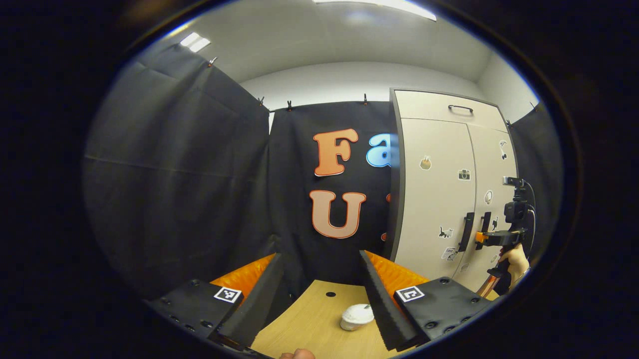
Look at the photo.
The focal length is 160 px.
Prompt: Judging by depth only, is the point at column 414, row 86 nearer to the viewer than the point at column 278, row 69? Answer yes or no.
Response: yes

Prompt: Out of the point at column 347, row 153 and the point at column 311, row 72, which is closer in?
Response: point at column 347, row 153

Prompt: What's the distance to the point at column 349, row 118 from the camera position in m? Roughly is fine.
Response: 0.96

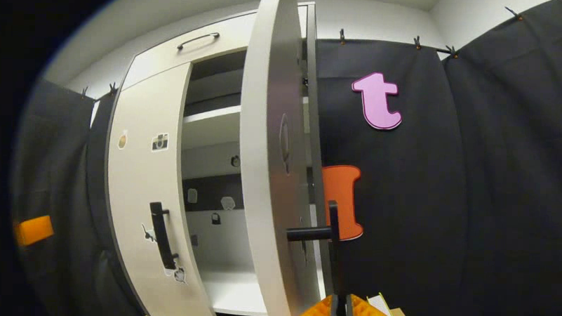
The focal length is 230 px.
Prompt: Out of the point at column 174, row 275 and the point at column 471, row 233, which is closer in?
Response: point at column 174, row 275

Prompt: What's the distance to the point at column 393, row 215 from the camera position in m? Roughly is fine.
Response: 0.81

